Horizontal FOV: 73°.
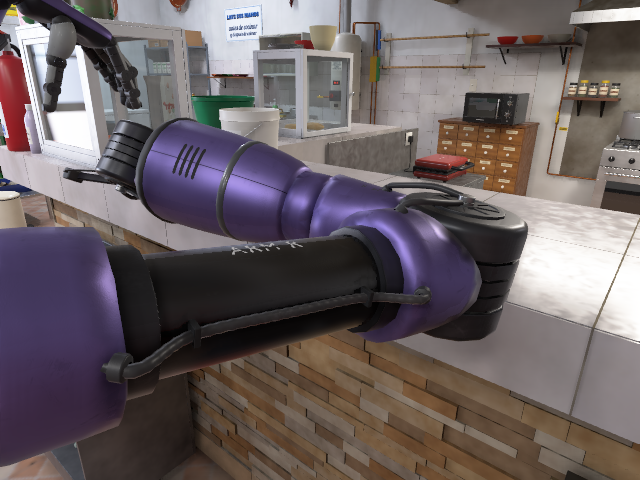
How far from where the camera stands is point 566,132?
4.08 meters

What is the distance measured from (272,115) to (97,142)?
22.79 inches

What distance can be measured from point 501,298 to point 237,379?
1.15 m

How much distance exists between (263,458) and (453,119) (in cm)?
388.4

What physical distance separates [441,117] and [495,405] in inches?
174.35

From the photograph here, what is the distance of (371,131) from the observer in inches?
102.28

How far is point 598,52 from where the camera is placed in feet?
12.35

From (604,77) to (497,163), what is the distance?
1.11m

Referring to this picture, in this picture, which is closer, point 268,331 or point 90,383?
point 90,383

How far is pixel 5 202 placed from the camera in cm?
374.9

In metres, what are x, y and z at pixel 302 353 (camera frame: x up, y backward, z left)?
(-0.299, -1.145, 0.046)

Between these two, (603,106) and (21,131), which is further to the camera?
(603,106)

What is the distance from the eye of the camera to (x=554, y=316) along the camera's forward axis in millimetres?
587

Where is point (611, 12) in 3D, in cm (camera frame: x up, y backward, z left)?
(160.2, -305.7, -205.3)

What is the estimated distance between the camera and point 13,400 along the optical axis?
170 mm

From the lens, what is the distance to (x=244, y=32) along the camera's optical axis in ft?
20.67

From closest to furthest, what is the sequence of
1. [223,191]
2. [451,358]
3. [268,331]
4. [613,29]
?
[268,331] → [223,191] → [451,358] → [613,29]

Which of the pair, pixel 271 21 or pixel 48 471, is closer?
pixel 48 471

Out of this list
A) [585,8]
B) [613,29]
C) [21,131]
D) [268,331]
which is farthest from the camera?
[613,29]

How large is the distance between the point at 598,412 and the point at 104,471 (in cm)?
141.0

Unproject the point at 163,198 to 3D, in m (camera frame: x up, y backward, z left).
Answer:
(0.050, -0.526, 0.190)

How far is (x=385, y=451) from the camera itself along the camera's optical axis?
1.03 metres

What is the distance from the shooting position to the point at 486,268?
0.36m
